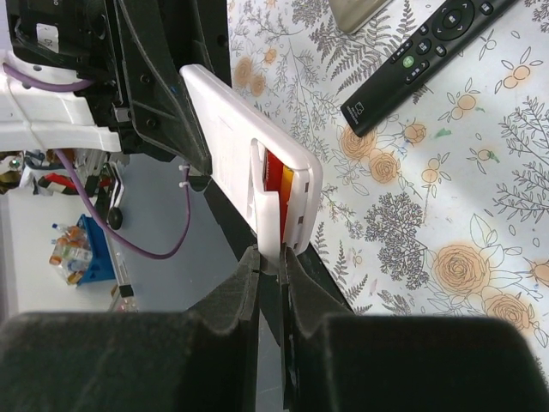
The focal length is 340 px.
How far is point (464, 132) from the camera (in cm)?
25.6
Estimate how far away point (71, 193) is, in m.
0.993
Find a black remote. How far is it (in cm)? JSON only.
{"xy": [460, 21], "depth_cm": 24.5}
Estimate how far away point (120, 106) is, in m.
0.237
